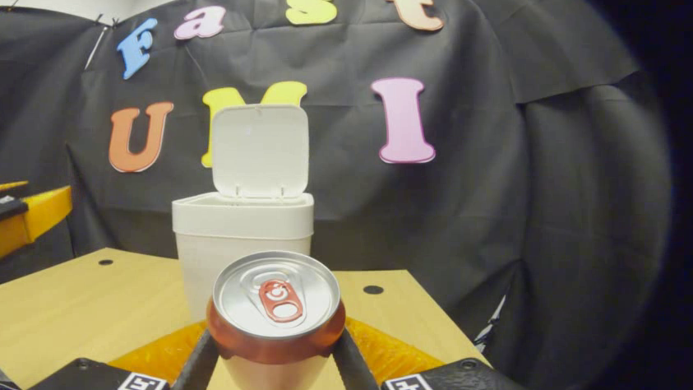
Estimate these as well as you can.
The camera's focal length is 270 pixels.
Of point (311,347) and point (160,209), nearest the camera position is point (311,347).
Compared with point (395,343), point (453,302) is farther from the lens by 66.7 centimeters.
Checking point (130,232) against point (269,166), the one with less depth is point (269,166).
A straight line from point (395,343) to point (269,166) would be 42.5 centimeters long.
Looking through the camera, point (172,289) is about 51.3 centimeters away.
The direct distance between point (453,302) and point (172,289) works out to 85.4 centimeters.
